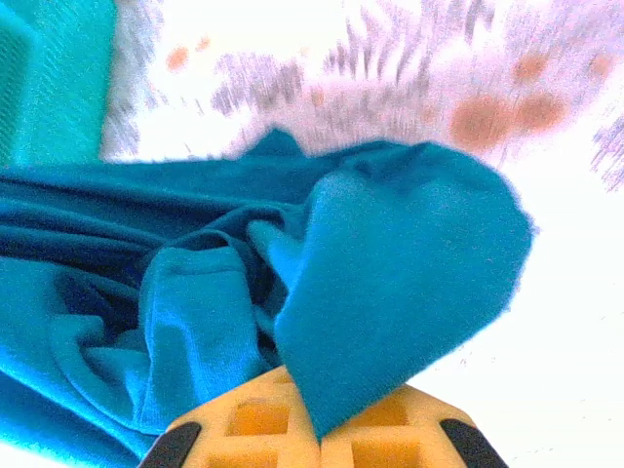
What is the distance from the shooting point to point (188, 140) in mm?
436

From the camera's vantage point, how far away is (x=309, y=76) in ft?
1.246

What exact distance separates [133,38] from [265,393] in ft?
1.896

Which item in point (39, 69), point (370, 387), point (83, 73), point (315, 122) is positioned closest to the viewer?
point (370, 387)

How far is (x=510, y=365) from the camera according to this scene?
0.881ft

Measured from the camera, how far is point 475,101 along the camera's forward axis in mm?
308

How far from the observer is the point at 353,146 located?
32.6 centimetres

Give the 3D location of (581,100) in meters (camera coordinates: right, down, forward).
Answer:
(0.196, -0.098, 0.276)

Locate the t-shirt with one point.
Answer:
[410,283]

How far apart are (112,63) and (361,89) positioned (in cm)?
37.6

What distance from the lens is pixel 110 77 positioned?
51.7 cm

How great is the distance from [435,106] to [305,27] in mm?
169

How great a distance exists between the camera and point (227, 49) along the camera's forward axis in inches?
17.07

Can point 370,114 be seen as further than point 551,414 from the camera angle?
Yes

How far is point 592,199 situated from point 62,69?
54.7 centimetres

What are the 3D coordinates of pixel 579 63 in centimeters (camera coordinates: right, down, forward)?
(19.8, -12.7, 28.1)

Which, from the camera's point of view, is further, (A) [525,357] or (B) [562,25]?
(B) [562,25]

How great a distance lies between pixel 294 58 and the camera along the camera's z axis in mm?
391
